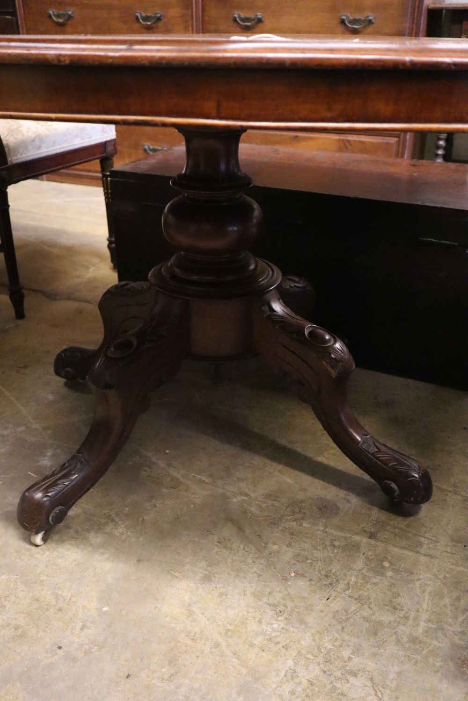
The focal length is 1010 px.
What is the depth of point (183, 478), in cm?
176.4
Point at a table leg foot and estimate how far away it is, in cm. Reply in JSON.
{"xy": [112, 410], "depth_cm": 166.3}
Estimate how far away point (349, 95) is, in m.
1.20
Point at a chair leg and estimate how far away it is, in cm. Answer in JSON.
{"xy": [110, 221], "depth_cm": 257.0}
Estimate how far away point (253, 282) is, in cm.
178.0
